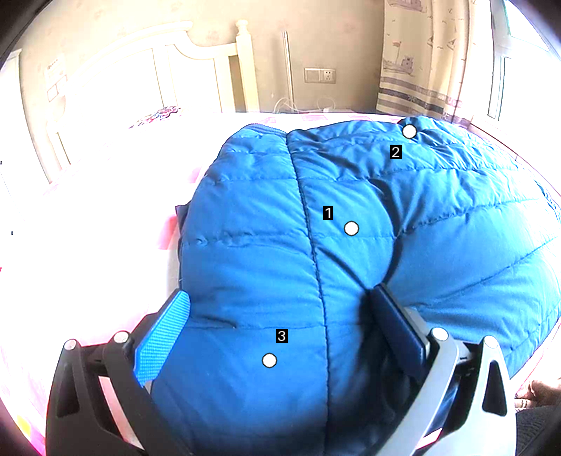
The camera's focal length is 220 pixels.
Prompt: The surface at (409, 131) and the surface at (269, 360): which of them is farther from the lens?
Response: surface at (409, 131)

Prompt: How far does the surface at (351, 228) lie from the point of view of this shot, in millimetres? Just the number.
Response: 127

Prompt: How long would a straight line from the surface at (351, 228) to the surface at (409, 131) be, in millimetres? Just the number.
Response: 186

